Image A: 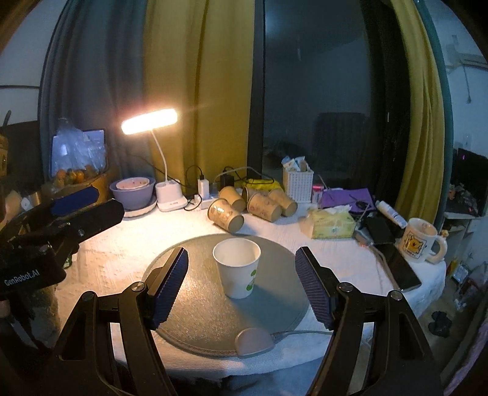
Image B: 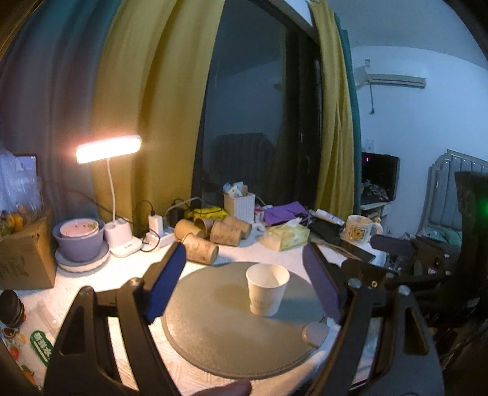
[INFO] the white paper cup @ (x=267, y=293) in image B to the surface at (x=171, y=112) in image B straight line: 542 millimeters
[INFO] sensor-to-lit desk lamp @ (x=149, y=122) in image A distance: 421 millimeters
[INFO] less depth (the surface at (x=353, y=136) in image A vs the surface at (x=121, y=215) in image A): the surface at (x=121, y=215) in image A
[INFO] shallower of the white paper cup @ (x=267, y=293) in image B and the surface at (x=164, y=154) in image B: the white paper cup @ (x=267, y=293) in image B
